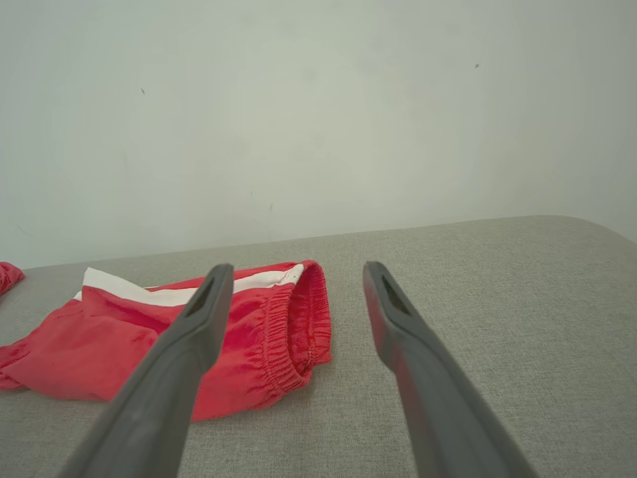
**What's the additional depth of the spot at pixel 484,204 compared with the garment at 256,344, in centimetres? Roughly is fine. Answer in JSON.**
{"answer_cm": 43}

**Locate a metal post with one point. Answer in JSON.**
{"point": null}

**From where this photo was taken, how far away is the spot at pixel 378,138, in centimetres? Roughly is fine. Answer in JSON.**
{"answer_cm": 61}

